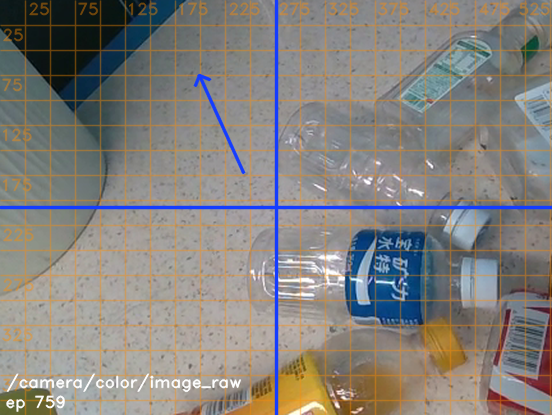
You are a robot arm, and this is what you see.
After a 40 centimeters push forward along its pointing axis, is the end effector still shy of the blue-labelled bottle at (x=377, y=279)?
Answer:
No.
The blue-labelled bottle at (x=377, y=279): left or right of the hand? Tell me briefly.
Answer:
With respect to the fingers, the blue-labelled bottle at (x=377, y=279) is located on the right.
